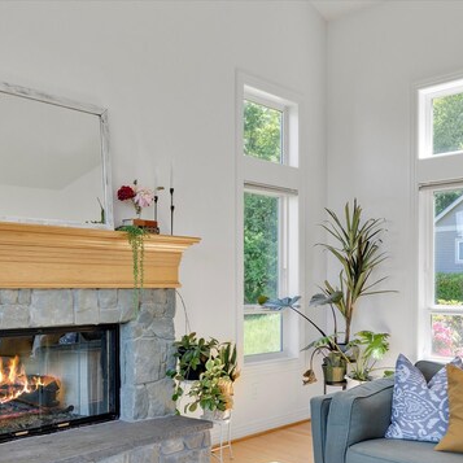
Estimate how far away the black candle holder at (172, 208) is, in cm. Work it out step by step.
Opposite edges: (172, 186), (173, 235)
Actual size: about 33.8 cm
Apparent size = sqrt((173 - 172)^2 + (235 - 186)^2) = 49 px
Focal length: about 570 px
Distance = focal length * actual size / apparent size = 570 * 33.8 / 49 = 393.2 cm
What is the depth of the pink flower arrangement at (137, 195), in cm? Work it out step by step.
Opposite edges: (121, 185), (150, 206)
Actual size: about 22.8 cm
Apparent size = sqrt((150 - 121)^2 + (206 - 185)^2) = 36 px
Distance = focal length * actual size / apparent size = 570 * 22.8 / 36 = 361.0 cm
